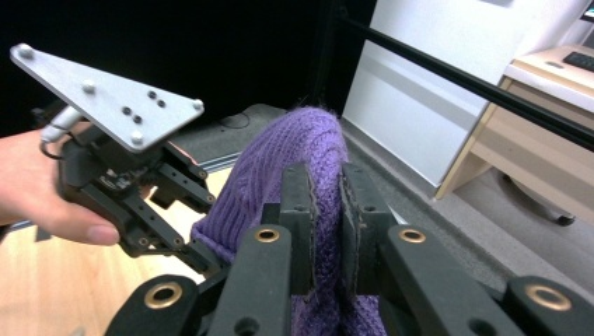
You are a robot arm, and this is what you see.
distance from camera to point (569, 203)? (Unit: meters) 1.107m
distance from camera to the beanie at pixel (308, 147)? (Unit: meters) 0.112m
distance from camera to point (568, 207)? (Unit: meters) 1.116m
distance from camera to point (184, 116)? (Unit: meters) 0.182m
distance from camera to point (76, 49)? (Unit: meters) 1.112m
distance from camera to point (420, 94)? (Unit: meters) 1.436m
